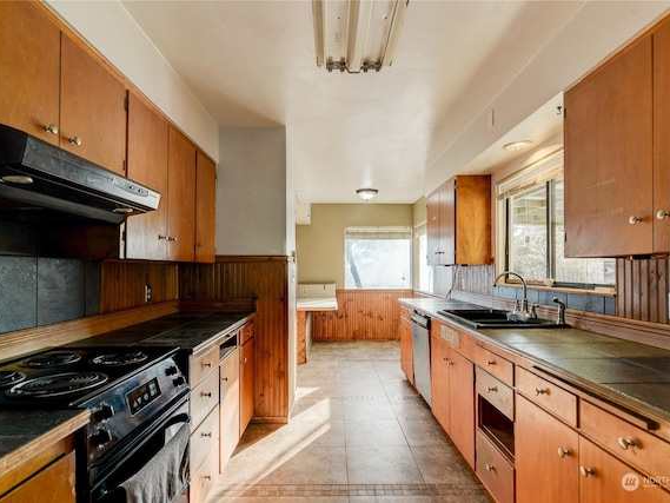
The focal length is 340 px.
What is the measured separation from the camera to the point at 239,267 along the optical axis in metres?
2.92

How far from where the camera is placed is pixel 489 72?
2054 millimetres

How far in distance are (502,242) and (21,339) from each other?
11.0 feet

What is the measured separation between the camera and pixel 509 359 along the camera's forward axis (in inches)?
65.8

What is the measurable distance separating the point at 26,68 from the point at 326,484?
8.03 ft

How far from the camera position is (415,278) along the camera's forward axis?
631 cm

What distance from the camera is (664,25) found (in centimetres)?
119

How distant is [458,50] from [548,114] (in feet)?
2.04

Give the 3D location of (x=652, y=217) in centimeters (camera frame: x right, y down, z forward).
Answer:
(113, -12, 122)

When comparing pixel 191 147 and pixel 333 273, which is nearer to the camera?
pixel 191 147

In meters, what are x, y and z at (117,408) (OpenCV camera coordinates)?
(-0.73, 0.53, 1.15)

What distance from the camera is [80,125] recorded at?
1.38 meters

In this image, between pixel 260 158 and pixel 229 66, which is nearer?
pixel 229 66

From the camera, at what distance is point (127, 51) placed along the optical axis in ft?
5.42

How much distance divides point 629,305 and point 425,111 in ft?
5.88

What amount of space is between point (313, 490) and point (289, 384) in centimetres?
99

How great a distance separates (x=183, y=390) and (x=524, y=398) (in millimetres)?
1556

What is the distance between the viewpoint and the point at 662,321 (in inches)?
59.9

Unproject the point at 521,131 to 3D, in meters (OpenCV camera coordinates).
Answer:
(1.17, -0.75, 2.16)

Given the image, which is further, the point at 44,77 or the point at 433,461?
the point at 433,461

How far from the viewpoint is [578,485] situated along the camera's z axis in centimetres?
121

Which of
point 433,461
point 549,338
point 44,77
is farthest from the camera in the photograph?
point 433,461

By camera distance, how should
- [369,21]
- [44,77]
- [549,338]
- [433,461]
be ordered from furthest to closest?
[433,461] > [549,338] > [369,21] > [44,77]
